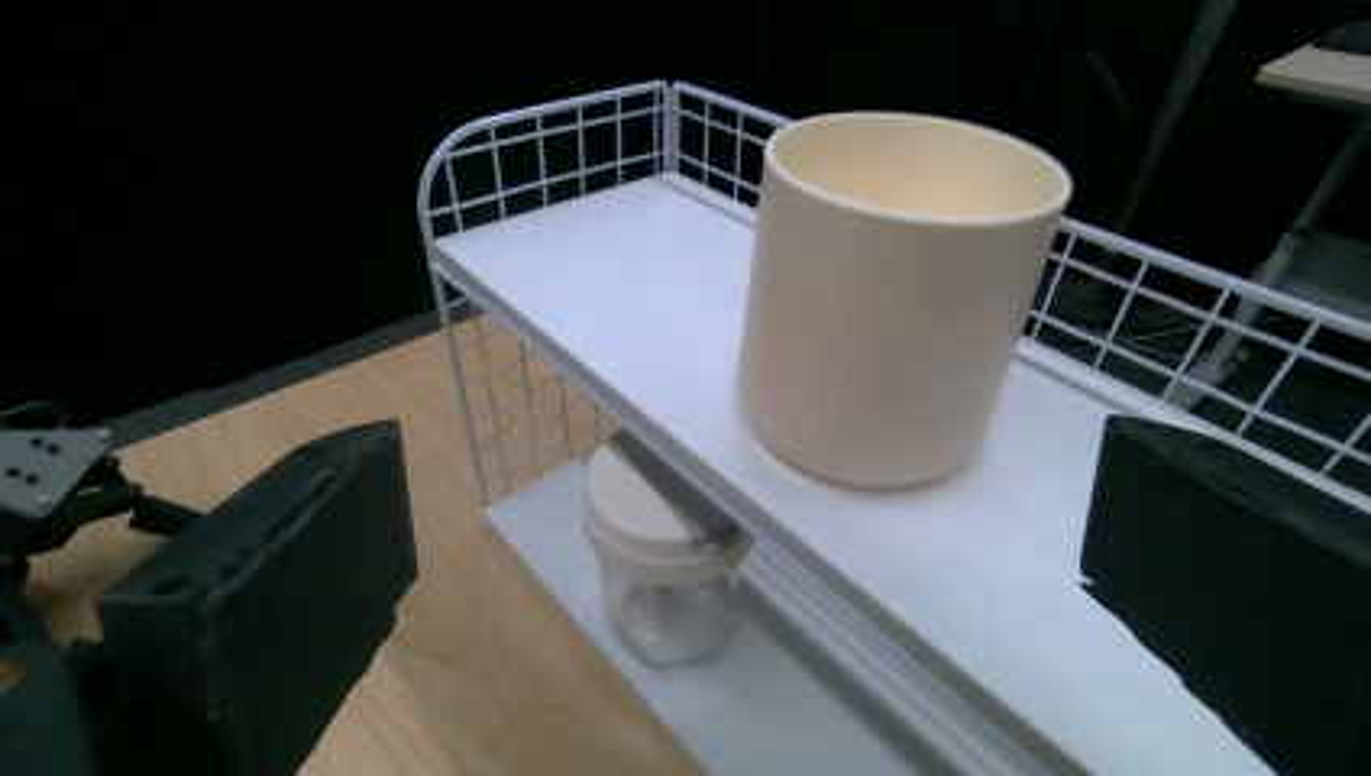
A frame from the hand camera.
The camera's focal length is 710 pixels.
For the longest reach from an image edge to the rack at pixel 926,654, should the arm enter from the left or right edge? Left
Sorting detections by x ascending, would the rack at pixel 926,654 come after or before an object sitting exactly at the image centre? After
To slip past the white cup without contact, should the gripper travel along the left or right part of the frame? Left
